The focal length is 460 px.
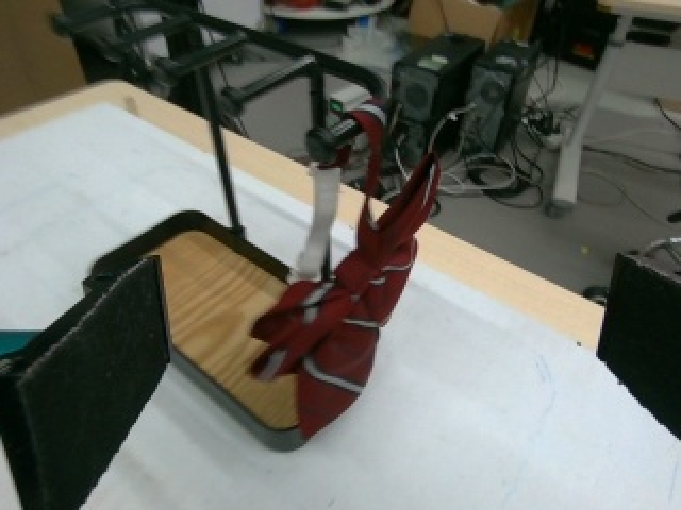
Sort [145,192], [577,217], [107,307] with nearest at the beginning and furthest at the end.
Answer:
[107,307], [145,192], [577,217]

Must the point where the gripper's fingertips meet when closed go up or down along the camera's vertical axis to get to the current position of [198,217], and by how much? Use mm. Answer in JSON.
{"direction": "up", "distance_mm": 37}

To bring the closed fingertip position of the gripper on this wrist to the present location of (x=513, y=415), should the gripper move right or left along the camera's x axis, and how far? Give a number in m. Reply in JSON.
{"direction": "right", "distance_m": 0.100}

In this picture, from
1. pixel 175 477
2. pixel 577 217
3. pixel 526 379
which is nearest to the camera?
pixel 175 477

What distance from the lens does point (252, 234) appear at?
0.401 meters

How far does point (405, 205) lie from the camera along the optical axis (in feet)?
0.648

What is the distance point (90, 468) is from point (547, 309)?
371 mm

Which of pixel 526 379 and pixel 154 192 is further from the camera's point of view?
pixel 154 192

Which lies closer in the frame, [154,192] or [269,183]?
[154,192]

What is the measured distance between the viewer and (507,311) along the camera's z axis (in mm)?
348

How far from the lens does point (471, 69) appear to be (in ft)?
5.206

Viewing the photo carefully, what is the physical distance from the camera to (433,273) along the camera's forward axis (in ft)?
1.232

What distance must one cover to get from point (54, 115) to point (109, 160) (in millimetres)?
177

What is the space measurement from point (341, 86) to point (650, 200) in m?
1.362

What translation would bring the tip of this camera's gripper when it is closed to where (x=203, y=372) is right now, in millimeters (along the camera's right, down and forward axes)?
(-87, 62, 153)

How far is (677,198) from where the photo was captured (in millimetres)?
1585

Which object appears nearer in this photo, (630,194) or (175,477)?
(175,477)

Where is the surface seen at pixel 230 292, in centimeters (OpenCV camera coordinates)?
(-8.1, 2.7, 34.0)

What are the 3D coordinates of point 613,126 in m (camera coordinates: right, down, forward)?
(1.154, -0.545, 1.958)

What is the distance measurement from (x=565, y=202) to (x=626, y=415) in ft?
4.270

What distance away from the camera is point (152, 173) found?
466 mm

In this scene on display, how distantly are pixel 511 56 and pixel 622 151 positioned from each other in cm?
60.7

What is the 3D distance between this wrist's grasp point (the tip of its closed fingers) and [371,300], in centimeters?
12.3

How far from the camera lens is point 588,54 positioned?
2.397m

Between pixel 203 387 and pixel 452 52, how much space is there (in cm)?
155.2

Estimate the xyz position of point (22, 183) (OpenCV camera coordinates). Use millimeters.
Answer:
(-312, -70, 446)

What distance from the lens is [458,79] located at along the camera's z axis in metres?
1.544
